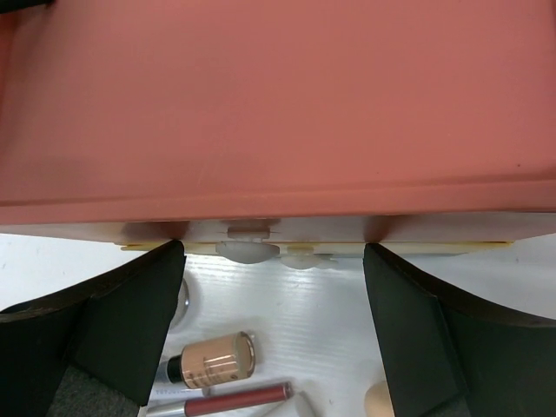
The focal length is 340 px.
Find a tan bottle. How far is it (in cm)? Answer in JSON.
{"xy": [213, 358], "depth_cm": 26.8}
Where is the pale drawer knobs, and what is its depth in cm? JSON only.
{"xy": [248, 250], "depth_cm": 15.0}
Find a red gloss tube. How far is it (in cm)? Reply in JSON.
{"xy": [234, 399], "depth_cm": 28.0}
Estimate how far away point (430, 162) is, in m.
0.080
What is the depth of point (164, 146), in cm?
9.6
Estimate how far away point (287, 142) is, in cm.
8.8
